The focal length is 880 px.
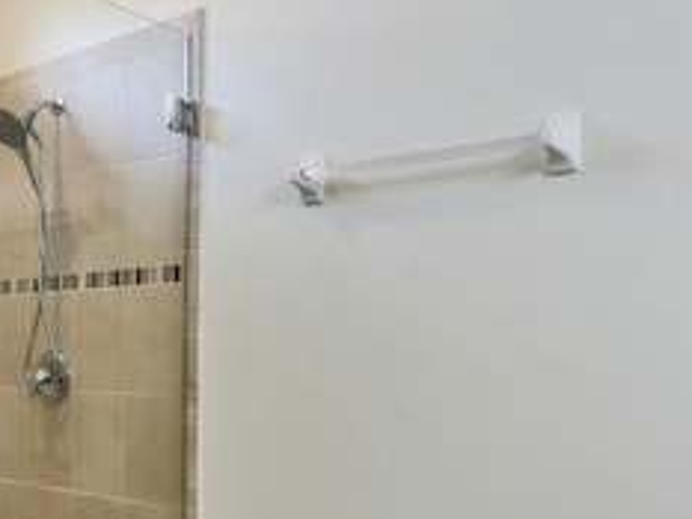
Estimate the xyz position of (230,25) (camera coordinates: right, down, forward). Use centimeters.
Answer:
(-29, -56, 220)

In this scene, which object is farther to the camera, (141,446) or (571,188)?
(141,446)

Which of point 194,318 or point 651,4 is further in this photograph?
point 194,318

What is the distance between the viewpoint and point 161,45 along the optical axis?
2.29 meters

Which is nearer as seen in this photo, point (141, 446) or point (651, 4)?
point (651, 4)

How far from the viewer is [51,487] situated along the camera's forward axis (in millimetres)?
2234

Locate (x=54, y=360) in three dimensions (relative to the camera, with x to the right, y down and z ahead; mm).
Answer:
(-785, 275, 2293)

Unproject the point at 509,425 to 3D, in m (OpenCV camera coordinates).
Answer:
(0.31, 0.32, 1.69)

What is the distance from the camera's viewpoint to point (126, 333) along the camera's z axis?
2.23 m

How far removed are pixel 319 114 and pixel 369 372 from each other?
59 cm

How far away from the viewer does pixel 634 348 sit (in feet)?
5.19

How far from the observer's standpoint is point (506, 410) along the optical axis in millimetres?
1695

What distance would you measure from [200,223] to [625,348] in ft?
3.53

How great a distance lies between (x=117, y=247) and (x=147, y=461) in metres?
0.56

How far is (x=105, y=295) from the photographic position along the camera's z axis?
2.26 metres

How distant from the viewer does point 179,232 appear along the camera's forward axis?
2.22 metres

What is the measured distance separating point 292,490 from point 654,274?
36.2 inches

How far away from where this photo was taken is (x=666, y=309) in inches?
61.3

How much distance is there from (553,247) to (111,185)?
3.89 ft

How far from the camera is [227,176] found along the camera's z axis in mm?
2170

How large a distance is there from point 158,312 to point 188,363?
152 millimetres
